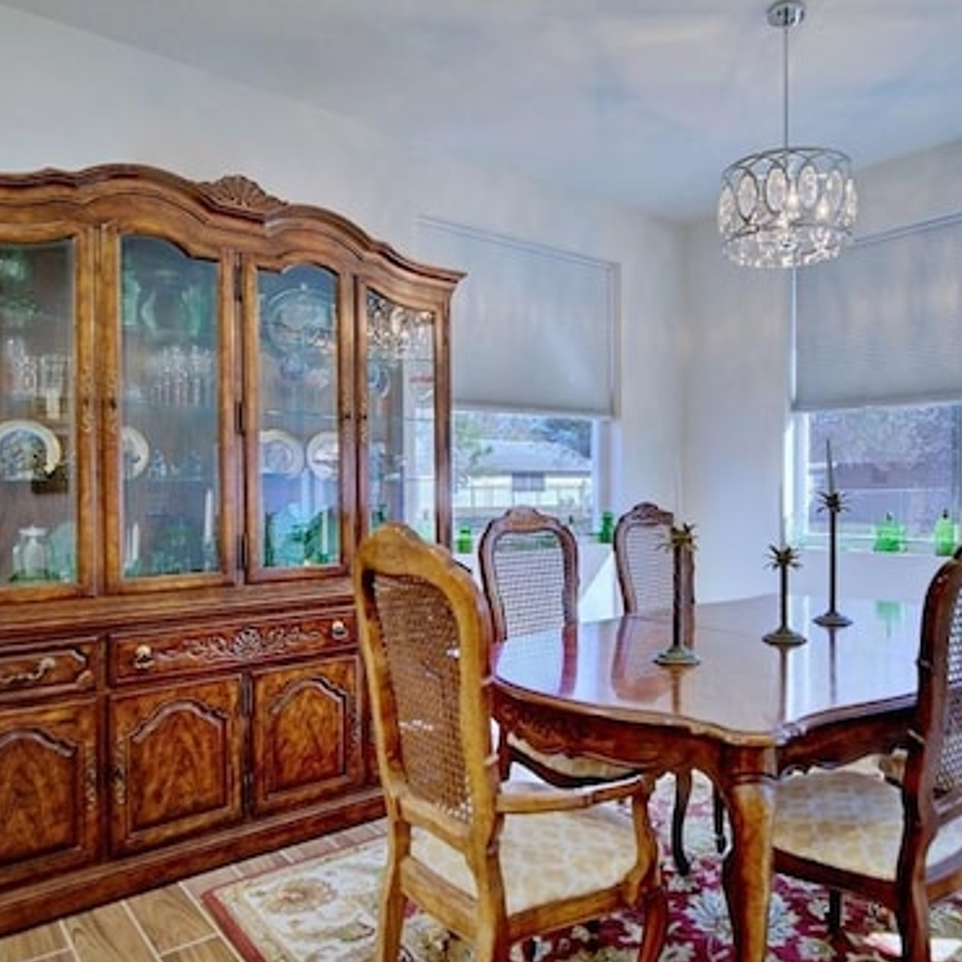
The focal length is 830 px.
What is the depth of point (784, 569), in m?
2.272
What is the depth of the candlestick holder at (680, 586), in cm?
210.5
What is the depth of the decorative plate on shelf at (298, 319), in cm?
300.0
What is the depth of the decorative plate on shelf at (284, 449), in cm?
297.9
